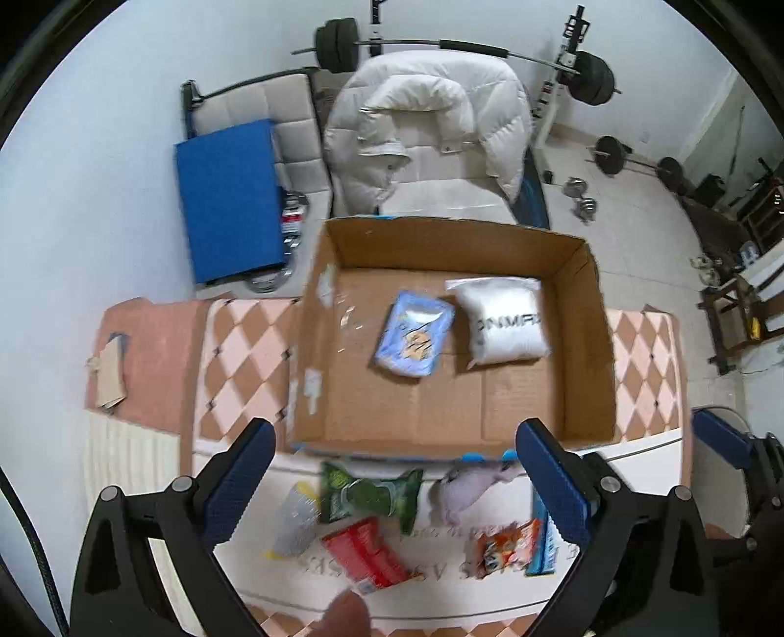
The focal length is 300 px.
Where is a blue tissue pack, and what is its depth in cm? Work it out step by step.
Location: (414, 333)
Endpoints: (399, 375), (429, 296)
Span in pixels = √((429 - 399)² + (375 - 296)²) = 85 px
Real span ≈ 10.5 cm
Distance from the camera = focal length × real span / span in pixels = 300 × 10.5 / 85 = 37.1 cm
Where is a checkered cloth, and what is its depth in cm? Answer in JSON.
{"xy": [235, 353], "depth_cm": 40.0}
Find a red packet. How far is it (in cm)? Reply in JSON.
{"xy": [365, 551], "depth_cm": 29.0}
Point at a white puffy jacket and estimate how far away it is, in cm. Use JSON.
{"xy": [455, 117], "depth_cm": 65.7}
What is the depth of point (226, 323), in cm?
41.5
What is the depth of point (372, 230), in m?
0.354
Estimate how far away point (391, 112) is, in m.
0.633
